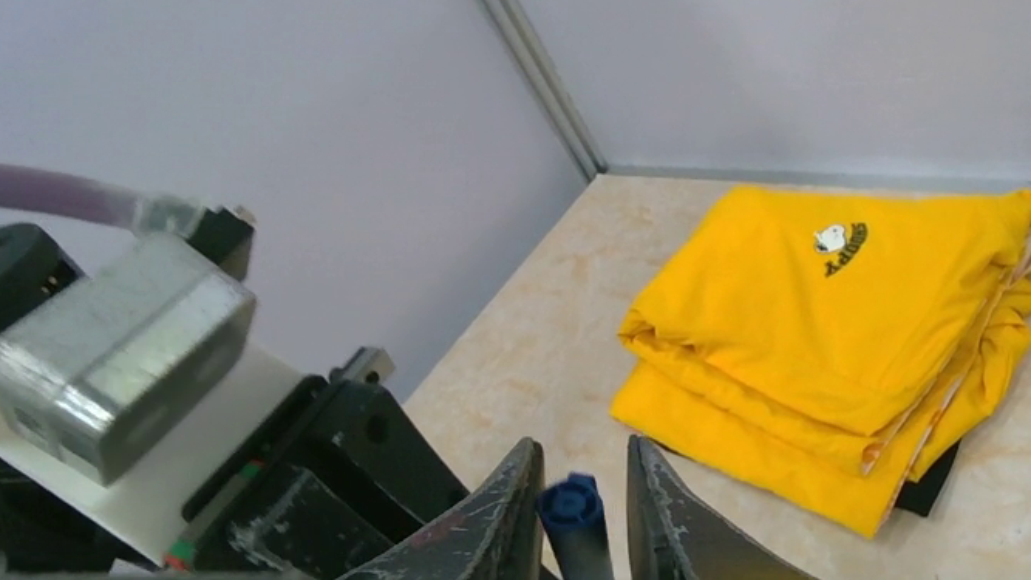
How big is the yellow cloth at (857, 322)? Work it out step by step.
Real size ≈ 27.5 cm
Edge pixels: (685, 246), (1004, 388)
Size in the image = √((1004 - 685)² + (388 - 246)²) = 349 px
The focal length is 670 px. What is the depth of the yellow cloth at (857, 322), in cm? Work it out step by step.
Distance from the camera = focal length · real size / size in the image = 670 · 27.5 / 349 = 52.8 cm
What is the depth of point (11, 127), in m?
0.539
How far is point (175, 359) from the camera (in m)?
0.128
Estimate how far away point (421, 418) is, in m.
0.743
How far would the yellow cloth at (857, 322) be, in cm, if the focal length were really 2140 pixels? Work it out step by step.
Distance from the camera = focal length · real size / size in the image = 2140 · 27.5 / 349 = 168.6 cm
